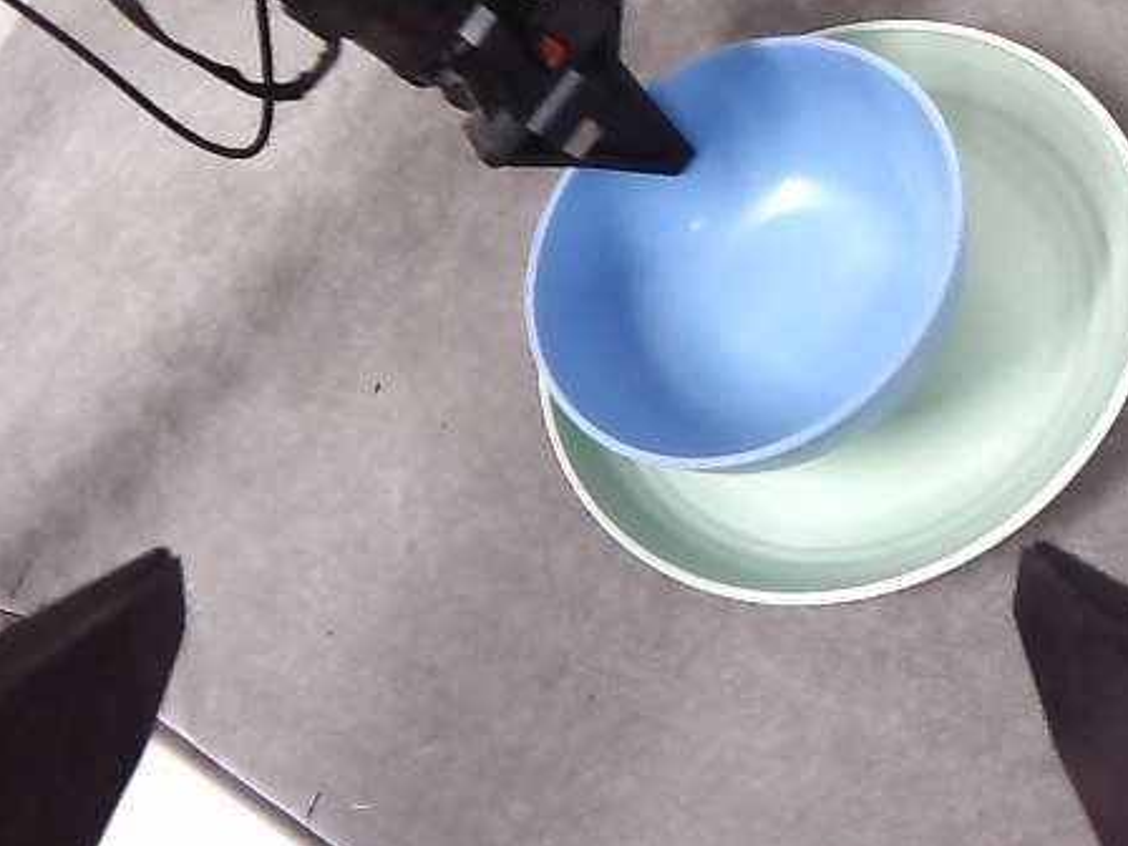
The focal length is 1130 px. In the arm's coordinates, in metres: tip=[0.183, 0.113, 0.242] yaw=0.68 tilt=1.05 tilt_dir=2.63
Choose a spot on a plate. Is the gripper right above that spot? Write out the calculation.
Plate: pixel (1033, 341)
Where the gripper would land: (1074, 842)
Error right in the picture ~ 0.018 m (measured parallel to the ground, though from here the point appears left of the landing spot)
Error up in the picture ~ 0.133 m
Picture right, in the arm's axes = (cos(yaw), sin(yaw)) = (cos(0.68), sin(0.68)) = (0.778, 0.629)
Picture up, in the arm's axes = (-sin(yaw), cos(yaw)) = (-0.629, 0.778)
Move = error right * picture right + error up * picture up = 0.018 * (0.778, 0.629) + 0.133 * (-0.629, 0.778) = (-0.070, 0.115) m
New position = tip + move = (0.183, 0.113) + (-0.070, 0.115) = (0.113, 0.228) m
Distance to move = sqrt((-0.070)**2 + 0.115**2) = 0.135 m
Lined up (within 0.02 m)? 0.135 >= 0.02, so no
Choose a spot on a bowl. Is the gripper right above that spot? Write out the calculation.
Bowl: pixel (744, 248)
Where the gripper would land: (1074, 842)
Error right in the picture ~ -0.064 m
Error up in the picture ~ 0.187 m
Picture right, in the arm's axes = (cos(yaw), sin(yaw)) = (cos(0.68), sin(0.68)) = (0.778, 0.629)
Picture up, in the arm's axes = (-sin(yaw), cos(yaw)) = (-0.629, 0.778)
Move = error right * picture right + error up * picture up = -0.064 * (0.778, 0.629) + 0.187 * (-0.629, 0.778) = (-0.167, 0.105) m
New position = tip + move = (0.183, 0.113) + (-0.167, 0.105) = (0.016, 0.218) m
Distance to move = sqrt((-0.167)**2 + 0.105**2) = 0.197 m
Lined up (within 0.02 m)? 0.197 >= 0.02, so no
